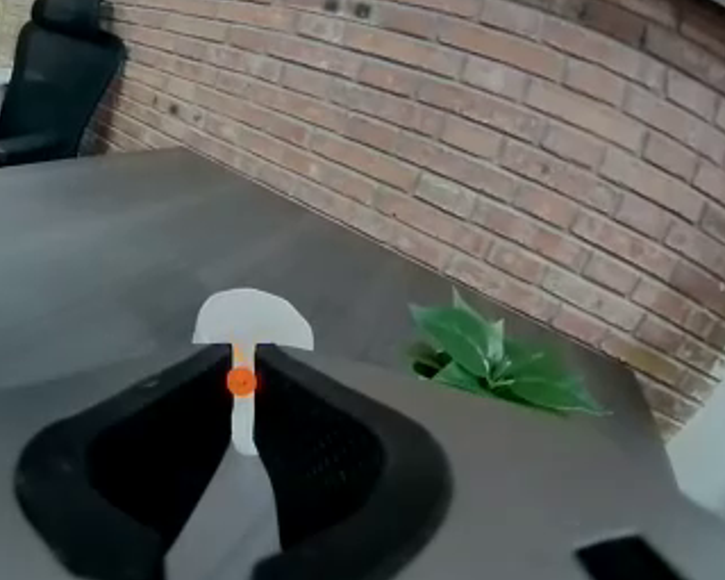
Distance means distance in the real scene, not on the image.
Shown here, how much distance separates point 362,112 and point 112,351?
605mm

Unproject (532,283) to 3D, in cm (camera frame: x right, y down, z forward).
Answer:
(33.4, -0.1, 70.1)

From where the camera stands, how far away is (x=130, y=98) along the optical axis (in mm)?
767

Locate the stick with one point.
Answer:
[244, 421]

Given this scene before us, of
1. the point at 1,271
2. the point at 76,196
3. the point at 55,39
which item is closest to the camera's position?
the point at 1,271

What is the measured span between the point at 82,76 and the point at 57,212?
2.435 feet

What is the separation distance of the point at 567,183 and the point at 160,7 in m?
1.09

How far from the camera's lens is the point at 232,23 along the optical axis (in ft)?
1.99

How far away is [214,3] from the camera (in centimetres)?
58.9

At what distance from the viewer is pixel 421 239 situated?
2.373ft

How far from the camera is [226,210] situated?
59.3 centimetres

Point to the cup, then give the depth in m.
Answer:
(255, 319), 0.312 m

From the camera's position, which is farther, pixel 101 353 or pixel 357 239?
pixel 357 239

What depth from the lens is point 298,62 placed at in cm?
62.0

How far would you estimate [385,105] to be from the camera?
24.56 inches

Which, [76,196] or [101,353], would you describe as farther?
[76,196]

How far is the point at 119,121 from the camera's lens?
81.3 centimetres

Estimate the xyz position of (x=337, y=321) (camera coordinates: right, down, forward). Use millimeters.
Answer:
(-33, 43, 482)

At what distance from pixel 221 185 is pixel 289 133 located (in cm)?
19.6
